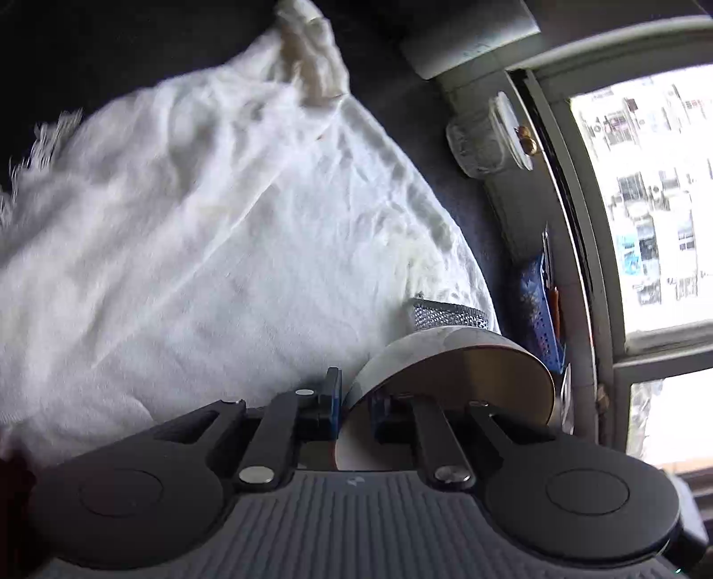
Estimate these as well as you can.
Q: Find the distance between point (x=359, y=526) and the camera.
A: Around 4.6 cm
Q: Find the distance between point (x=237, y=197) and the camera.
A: Around 13.3 cm
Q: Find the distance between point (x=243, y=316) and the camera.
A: Around 13.4 cm
